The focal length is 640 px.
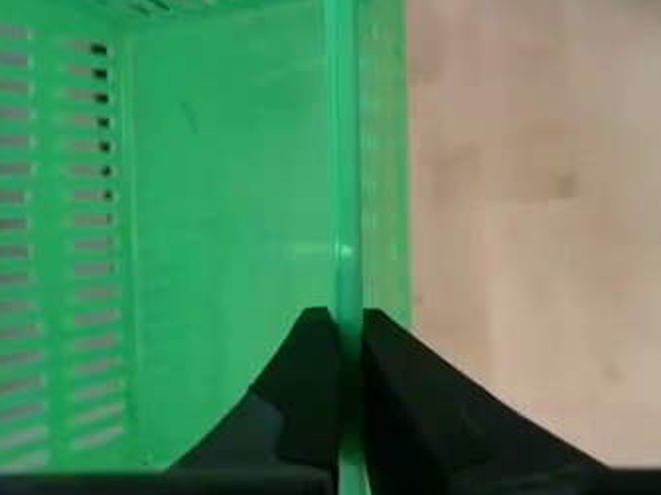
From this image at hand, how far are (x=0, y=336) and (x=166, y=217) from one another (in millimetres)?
61

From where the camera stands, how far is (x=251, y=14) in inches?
7.48

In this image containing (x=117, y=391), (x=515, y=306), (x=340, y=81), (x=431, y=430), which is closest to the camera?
(x=431, y=430)

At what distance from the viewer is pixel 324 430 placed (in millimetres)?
65

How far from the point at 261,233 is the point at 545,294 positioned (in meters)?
0.18

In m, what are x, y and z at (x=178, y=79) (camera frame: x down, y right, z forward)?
(-0.054, -0.049, 0.202)

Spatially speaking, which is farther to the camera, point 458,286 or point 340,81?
point 458,286

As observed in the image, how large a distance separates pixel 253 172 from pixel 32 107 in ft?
0.23

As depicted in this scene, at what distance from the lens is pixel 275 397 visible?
72mm

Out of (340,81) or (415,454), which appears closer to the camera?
(415,454)

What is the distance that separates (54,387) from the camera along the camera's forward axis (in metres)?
0.19

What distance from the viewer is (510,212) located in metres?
0.32

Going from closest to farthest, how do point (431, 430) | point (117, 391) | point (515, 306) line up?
1. point (431, 430)
2. point (117, 391)
3. point (515, 306)

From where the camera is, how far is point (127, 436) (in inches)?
8.34

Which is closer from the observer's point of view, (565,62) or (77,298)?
(77,298)

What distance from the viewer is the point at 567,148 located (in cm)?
30.2

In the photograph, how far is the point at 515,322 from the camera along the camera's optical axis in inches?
12.79

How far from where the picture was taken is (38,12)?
18.8 centimetres

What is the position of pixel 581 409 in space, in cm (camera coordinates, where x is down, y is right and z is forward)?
(7.7, 11.9, 31.2)

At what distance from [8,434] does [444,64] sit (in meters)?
0.26

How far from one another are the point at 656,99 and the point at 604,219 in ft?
0.18

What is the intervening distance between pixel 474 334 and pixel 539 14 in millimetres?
161

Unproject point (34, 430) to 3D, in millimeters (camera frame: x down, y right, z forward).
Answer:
(55, -89, 188)
